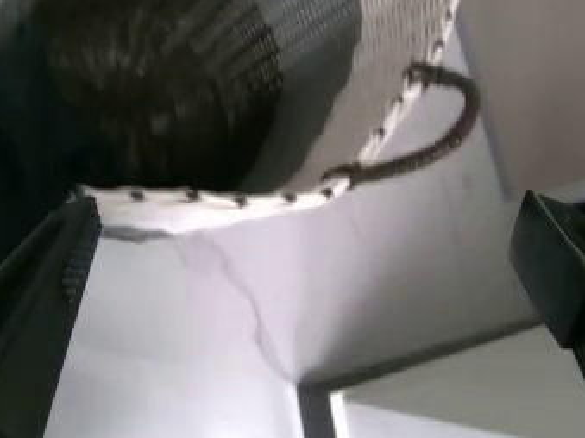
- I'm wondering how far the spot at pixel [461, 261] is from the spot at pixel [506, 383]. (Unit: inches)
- 15.6 in.
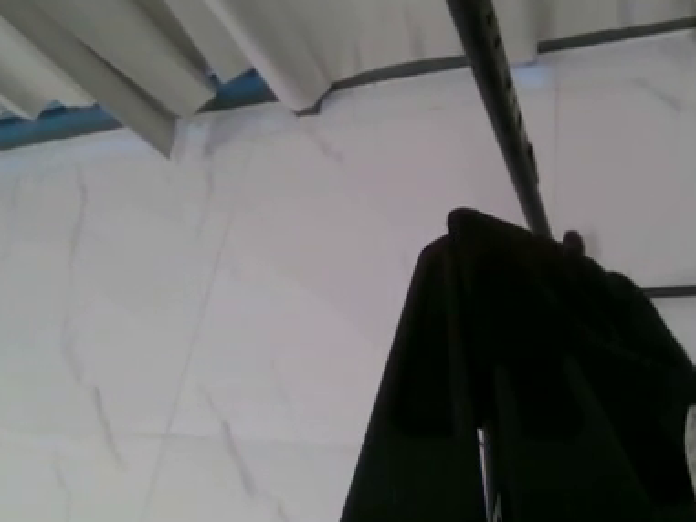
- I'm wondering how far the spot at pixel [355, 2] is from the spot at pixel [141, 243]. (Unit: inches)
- 32.0 in.
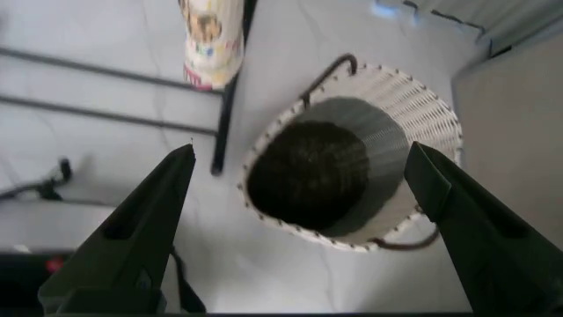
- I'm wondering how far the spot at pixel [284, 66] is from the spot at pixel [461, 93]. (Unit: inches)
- 31.7 in.
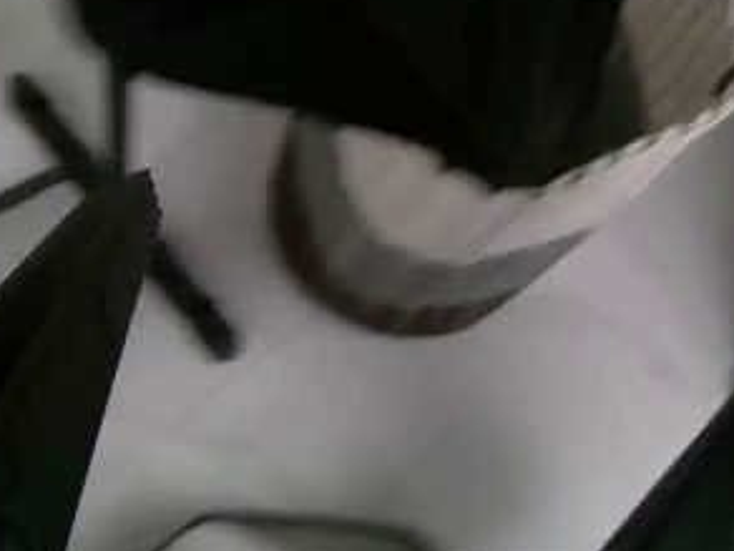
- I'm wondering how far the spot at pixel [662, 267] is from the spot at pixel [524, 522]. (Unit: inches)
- 16.4 in.
